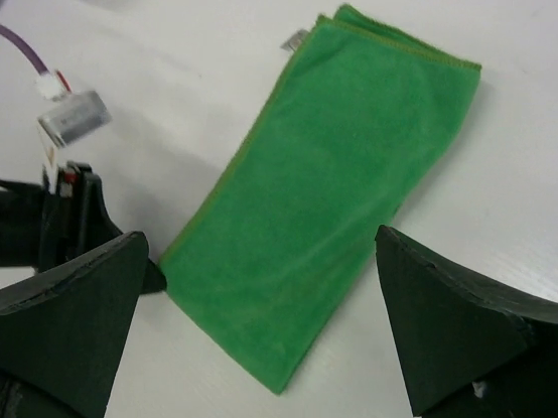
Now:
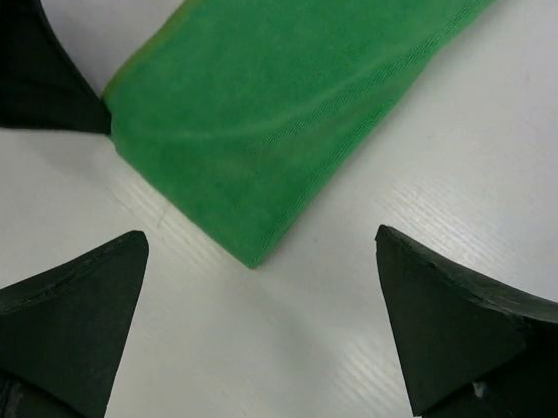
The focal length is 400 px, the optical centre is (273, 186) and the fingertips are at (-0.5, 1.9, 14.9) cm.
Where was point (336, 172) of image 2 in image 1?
[335, 310]
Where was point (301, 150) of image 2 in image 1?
[303, 294]
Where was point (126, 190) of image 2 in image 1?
[184, 336]
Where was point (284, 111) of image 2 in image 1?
[288, 263]
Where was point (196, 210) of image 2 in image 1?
[232, 347]
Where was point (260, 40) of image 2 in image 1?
[266, 211]
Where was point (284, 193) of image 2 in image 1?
[294, 331]
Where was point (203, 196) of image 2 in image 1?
[236, 336]
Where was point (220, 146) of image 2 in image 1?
[244, 295]
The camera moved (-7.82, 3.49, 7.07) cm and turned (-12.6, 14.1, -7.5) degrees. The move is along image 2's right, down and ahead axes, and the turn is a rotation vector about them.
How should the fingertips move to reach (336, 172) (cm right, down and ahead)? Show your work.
Same point in image 1: (335, 310)
Lens distortion: small
Corrected for the turn = (335, 310) rotated by (12.6, -14.1, 7.5) degrees = (225, 218)
Parallax in x = 225 - 336 = -111 px
Pixels from centre = 225 - 273 = -48 px
Depth = (focal length · move right - pixels from centre · move ahead) / parallax = (400 · (-7.82) - (-48) · 7.07) / (-111) = (-3128 - (-339.36)) / (-111) = -2788.64 / (-111) = 25.1 cm
Right of the camera = (x - centre x) · depth / focal length = (336 - 273) · 25.1 / 400 = 4.0 cm
Down from the camera = (y - centre y) · depth / focal length = (172 - 186) · 25.1 / 400 = -0.9 cm
From the fingertips = (right, down, depth) - fingertips = (4.0, -0.9, 25.1) - (-0.5, 1.9, 14.9) = (4.5, -2.8, 10.2) cm
Would the fingertips close on that exact spot? no
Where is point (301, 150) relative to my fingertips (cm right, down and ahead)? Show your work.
Same point in image 1: (303, 294)
Lens distortion: small
Corrected for the turn = (303, 294) rotated by (12.6, -14.1, 7.5) degrees = (196, 201)
Parallax in x = 196 - 301 = -105 px
Pixels from centre = 196 - 273 = -77 px
Depth = (focal length · move right - pixels from centre · move ahead) / parallax = (400 · (-7.82) - (-77) · 7.07) / (-105) = (-3128 - (-544.39)) / (-105) = -2583.61 / (-105) = 24.6 cm
Right of the camera = (x - centre x) · depth / focal length = (301 - 273) · 24.6 / 400 = 1.7 cm
Down from the camera = (y - centre y) · depth / focal length = (150 - 186) · 24.6 / 400 = -2.2 cm
From the fingertips = (right, down, depth) - fingertips = (1.7, -2.2, 24.6) - (-0.5, 1.9, 14.9) = (2.2, -4.1, 9.7) cm
Would the fingertips close on that exact spot? no
